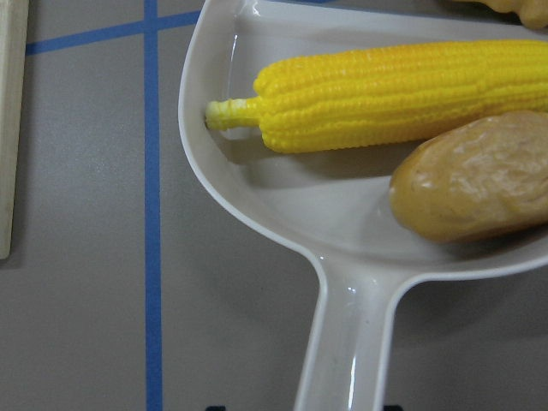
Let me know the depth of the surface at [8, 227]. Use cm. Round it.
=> 26 cm.
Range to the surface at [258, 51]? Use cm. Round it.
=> 26 cm.
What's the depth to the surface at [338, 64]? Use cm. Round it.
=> 20 cm.
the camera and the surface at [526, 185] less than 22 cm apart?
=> Yes.
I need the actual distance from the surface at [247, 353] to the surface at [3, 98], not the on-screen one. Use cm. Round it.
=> 23 cm.
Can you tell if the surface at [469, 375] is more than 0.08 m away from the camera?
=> Yes.
